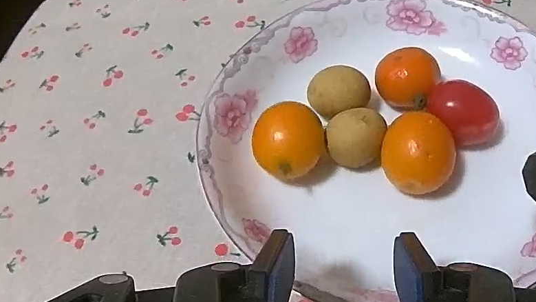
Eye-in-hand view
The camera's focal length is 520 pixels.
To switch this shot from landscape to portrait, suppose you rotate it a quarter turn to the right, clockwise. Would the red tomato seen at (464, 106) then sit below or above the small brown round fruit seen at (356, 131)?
below
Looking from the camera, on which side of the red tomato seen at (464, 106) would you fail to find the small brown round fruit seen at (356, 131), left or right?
right
